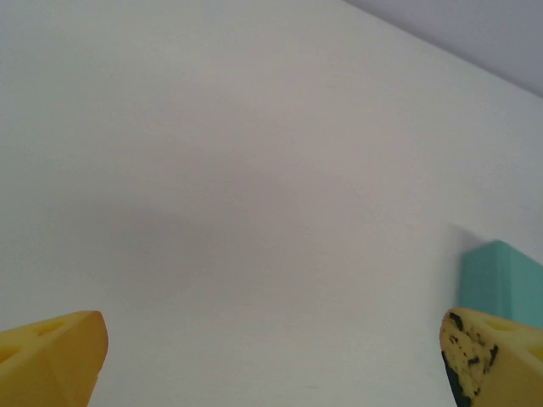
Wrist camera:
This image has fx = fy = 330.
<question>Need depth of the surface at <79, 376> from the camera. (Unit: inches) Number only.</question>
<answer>3.3</answer>
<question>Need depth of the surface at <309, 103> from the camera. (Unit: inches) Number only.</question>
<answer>13.1</answer>
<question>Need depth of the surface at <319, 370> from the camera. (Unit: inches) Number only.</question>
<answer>8.8</answer>
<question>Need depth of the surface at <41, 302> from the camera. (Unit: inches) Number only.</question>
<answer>7.2</answer>
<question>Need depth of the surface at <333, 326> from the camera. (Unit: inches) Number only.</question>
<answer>9.5</answer>
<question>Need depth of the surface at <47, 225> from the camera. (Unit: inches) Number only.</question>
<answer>7.9</answer>
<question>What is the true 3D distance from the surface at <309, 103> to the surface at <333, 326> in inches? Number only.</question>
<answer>8.3</answer>
